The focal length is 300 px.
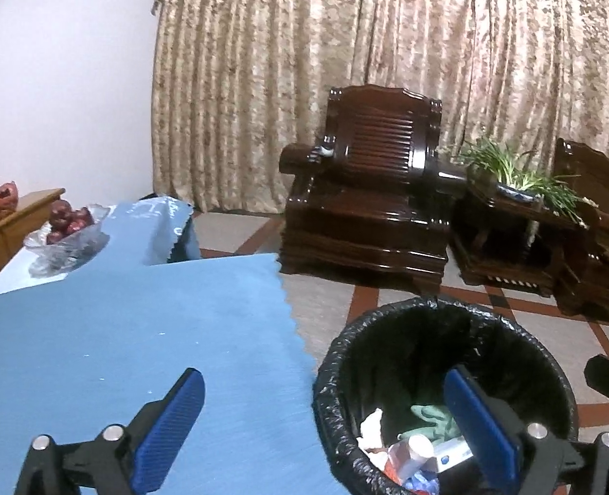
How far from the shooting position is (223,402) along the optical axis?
29.8cm

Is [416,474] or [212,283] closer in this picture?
[416,474]

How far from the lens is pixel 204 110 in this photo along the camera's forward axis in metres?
2.08

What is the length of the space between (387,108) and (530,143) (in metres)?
1.01

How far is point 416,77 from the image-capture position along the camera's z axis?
5.335ft

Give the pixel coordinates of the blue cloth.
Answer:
(130, 341)

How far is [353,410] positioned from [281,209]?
2016mm

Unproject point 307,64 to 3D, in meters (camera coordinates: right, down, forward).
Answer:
(-0.002, -1.270, 1.779)

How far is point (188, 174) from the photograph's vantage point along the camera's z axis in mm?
2332

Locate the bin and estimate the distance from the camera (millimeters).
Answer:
[441, 337], 410 millimeters

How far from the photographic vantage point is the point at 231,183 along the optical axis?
2.28 meters

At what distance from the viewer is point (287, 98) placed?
1.95 m

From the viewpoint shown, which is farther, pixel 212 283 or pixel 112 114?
pixel 112 114

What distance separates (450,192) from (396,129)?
2.372 feet

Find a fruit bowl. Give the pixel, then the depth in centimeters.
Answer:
(72, 239), 53.6 centimeters

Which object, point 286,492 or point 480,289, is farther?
point 480,289

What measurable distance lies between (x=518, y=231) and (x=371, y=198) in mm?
1022

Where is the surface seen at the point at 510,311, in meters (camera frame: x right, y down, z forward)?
(1.016, 0.289, 1.195)

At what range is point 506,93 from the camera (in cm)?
142.5

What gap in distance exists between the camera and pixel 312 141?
2002 millimetres
